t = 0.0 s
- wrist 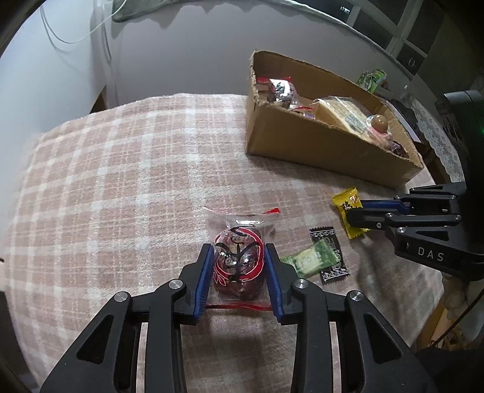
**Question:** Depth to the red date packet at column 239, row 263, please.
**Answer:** 0.112 metres.

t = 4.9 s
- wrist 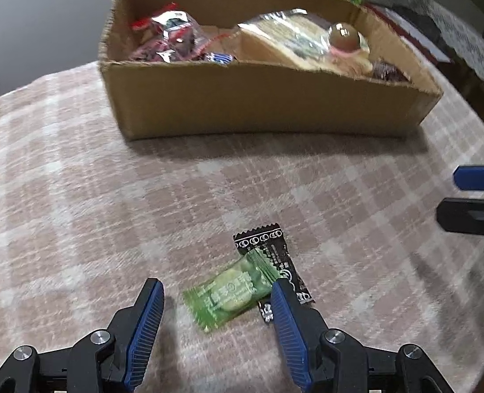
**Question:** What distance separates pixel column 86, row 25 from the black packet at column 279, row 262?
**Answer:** 0.655 metres.

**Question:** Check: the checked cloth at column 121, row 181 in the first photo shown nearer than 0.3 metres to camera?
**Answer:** Yes.

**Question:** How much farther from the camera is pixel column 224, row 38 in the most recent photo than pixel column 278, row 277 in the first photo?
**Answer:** 0.148 metres.

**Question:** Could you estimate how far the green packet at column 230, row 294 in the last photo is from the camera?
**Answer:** 0.127 metres.

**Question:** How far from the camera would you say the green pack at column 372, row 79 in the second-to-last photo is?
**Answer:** 0.560 metres.

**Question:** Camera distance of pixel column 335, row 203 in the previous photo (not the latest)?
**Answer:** 0.166 metres.

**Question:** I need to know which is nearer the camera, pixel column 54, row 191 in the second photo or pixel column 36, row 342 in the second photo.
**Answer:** Pixel column 36, row 342 in the second photo.

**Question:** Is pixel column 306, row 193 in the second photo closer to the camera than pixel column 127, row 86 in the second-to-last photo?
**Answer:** Yes.

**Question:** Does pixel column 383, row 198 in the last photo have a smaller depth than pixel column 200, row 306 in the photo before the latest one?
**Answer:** No.

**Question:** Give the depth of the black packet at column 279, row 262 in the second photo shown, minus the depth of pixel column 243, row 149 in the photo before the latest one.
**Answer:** -0.050 metres.

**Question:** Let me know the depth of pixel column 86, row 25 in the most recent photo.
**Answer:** 0.462 metres.

